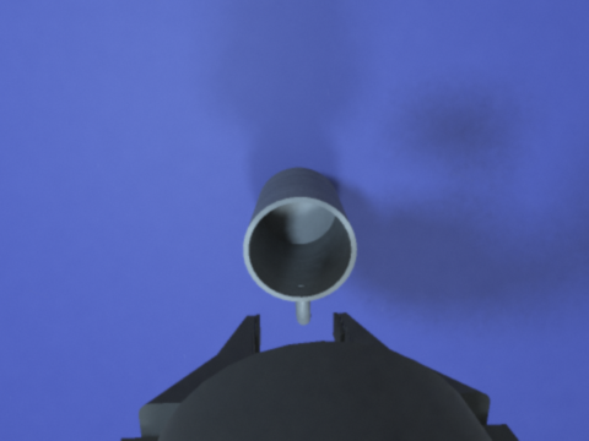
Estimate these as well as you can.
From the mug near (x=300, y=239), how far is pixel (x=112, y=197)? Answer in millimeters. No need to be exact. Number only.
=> 157
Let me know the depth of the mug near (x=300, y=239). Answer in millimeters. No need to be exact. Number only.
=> 312
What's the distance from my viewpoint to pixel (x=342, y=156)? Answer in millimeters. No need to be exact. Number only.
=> 295
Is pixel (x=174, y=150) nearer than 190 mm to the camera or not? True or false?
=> False.
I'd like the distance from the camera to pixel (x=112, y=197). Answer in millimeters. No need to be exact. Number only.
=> 305
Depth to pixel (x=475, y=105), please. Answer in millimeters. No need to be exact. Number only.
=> 284
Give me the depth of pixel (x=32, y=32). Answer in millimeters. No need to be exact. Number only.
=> 266
